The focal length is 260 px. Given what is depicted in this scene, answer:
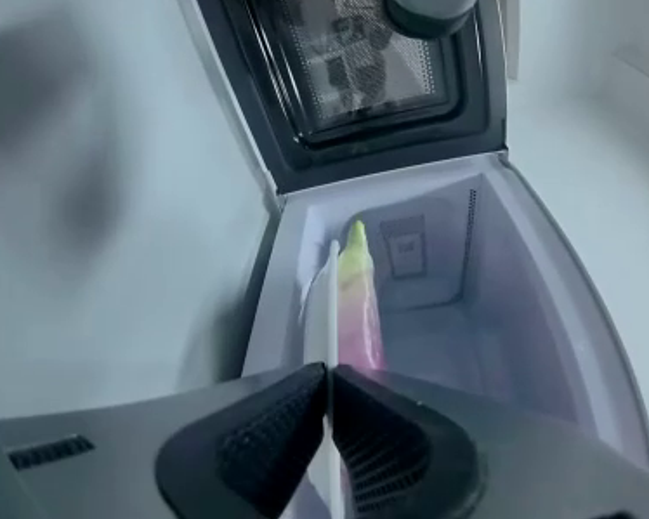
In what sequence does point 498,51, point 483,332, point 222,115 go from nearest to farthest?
1. point 498,51
2. point 222,115
3. point 483,332

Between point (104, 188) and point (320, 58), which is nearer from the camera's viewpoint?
point (104, 188)

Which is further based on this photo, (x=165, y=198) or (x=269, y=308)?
(x=269, y=308)

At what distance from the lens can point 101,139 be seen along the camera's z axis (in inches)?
4.22

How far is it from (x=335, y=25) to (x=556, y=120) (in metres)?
2.491

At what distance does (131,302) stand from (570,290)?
255mm

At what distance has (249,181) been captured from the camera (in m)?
0.250

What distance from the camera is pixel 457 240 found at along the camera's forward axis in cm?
30.0

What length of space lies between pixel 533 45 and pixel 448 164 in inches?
101.43

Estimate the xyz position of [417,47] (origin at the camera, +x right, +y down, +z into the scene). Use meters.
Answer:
(0.077, -0.175, 0.171)

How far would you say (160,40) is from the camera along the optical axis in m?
0.139

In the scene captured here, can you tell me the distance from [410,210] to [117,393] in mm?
290

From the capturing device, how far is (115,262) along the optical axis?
115 mm

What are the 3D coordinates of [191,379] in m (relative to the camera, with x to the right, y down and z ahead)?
(-0.084, 0.077, 0.151)

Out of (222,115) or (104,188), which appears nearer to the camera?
(104,188)

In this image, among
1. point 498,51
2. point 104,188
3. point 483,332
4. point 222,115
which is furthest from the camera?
point 483,332

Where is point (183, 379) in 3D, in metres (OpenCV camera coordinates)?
(-0.087, 0.075, 0.145)

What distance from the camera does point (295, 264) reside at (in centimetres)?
22.3

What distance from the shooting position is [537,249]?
0.503 ft

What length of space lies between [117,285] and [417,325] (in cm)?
41.3

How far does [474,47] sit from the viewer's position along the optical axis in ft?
0.503

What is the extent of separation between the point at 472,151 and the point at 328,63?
0.155 metres

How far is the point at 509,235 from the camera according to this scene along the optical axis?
0.185 m
